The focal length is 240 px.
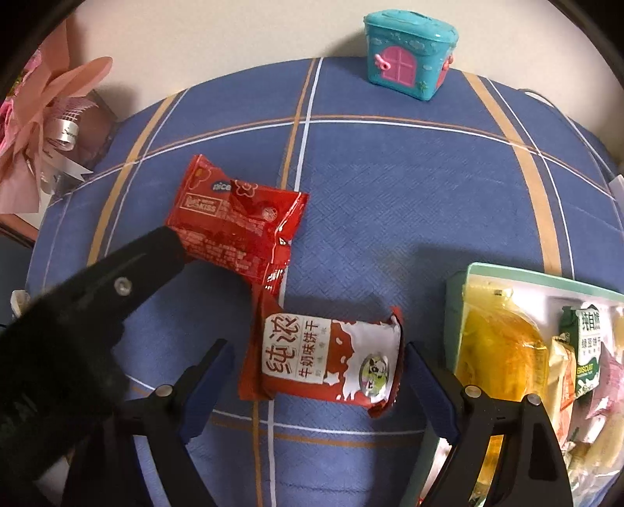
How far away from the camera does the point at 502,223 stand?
132 millimetres

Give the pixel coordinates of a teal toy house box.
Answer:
[410,59]

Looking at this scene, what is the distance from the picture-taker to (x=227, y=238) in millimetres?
112

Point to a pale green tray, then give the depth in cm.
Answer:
(454,311), 10.7 cm

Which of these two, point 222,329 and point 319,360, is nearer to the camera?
point 319,360

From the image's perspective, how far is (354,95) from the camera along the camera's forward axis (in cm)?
18.2

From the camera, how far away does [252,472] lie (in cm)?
11.3

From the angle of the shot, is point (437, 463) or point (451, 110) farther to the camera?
point (451, 110)

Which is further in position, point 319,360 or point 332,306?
point 332,306

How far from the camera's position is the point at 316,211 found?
0.151 meters

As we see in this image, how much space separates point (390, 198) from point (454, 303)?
79 mm

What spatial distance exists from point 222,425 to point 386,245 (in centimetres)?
15.4

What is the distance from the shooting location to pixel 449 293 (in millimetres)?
120

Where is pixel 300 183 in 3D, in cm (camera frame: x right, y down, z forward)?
(-1.1, -6.3, 15.9)

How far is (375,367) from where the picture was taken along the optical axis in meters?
0.101

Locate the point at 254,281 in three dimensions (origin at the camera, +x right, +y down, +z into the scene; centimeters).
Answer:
(-3.3, 0.4, 12.7)

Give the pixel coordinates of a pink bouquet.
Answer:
[43, 128]

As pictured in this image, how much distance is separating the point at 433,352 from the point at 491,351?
0.042 meters

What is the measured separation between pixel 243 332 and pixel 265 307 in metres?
0.031

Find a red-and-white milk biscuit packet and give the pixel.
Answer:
[325,357]

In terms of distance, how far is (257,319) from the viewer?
0.384ft
